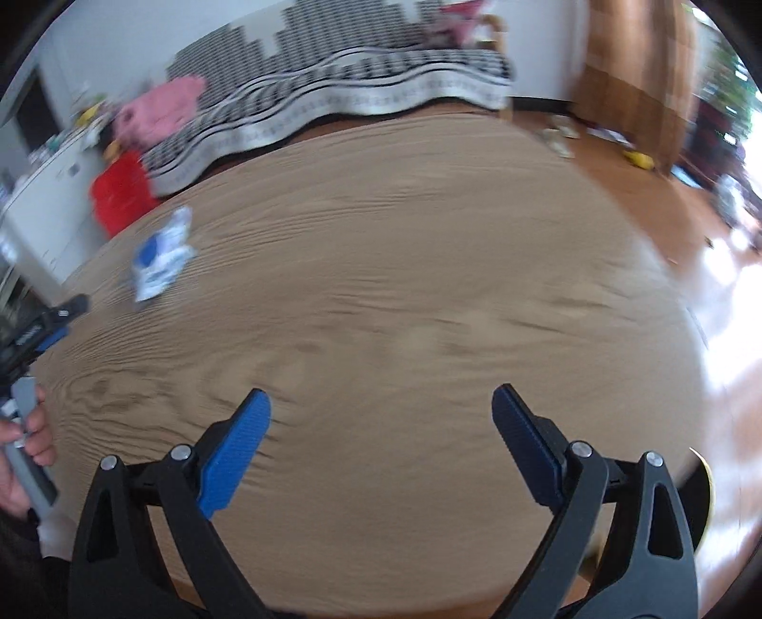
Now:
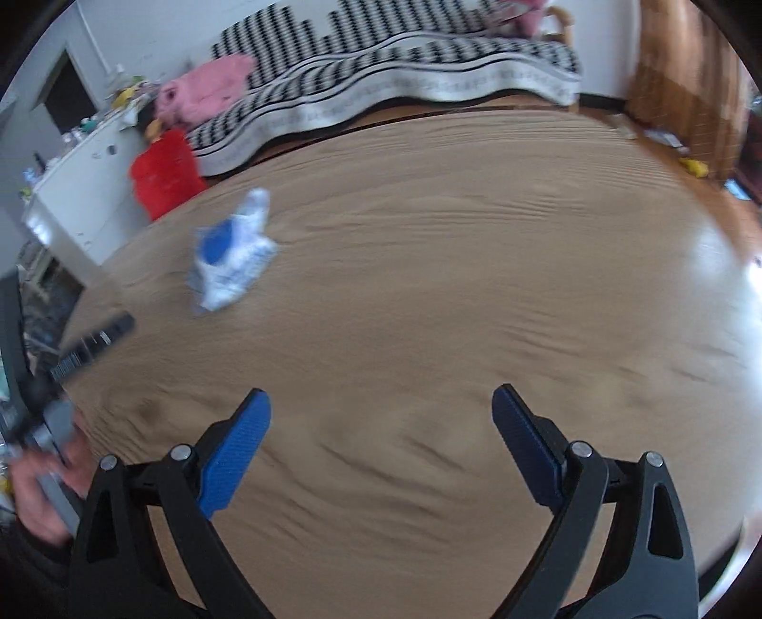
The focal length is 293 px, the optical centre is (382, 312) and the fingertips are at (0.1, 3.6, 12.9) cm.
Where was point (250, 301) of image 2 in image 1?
[172, 294]
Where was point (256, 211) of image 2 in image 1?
[179, 225]
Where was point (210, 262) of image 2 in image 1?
[143, 267]
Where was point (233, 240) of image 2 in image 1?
[158, 249]
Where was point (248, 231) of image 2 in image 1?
[171, 241]
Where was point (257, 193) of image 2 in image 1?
[181, 210]
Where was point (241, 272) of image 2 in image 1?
[166, 272]
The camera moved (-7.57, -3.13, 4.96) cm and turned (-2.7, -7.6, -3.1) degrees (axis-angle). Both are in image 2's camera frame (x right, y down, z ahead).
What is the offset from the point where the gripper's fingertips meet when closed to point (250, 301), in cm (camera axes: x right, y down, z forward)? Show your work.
In image 1: (172, 294)
Lens distortion: too large to triangulate
Depth ≈ 22.1 cm
Right of the camera ≈ -10.8 cm
Down from the camera ≈ -0.9 cm
From the fingertips = (right, down, depth) − fingertips = (-10.8, -0.9, 22.1) − (0.1, 3.6, 12.9) = (-10.9, -4.5, 9.2) cm
Is that point where the fingertips would close? no
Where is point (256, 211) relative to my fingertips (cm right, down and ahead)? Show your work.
In image 1: (179, 225)
Lens distortion: too large to triangulate
Depth ≈ 22.9 cm
Right of the camera ≈ -11.0 cm
Down from the camera ≈ -8.9 cm
From the fingertips = (right, down, depth) − fingertips = (-11.0, -8.9, 22.9) − (0.1, 3.6, 12.9) = (-11.1, -12.5, 10.0) cm
Is that point where the fingertips would close? no
